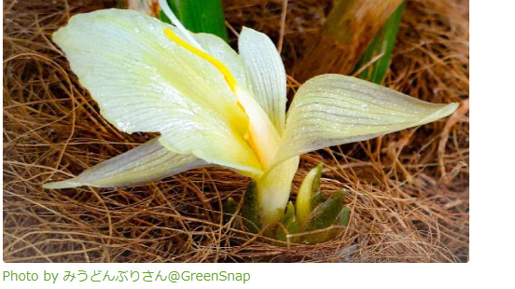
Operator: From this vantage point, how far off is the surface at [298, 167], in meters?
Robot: About 0.175 m
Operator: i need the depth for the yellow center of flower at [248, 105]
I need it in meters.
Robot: About 0.166 m
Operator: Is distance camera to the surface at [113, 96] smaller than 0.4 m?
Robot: Yes
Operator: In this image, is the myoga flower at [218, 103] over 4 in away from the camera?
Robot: Yes
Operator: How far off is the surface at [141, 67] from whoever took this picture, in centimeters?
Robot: About 16.7 cm
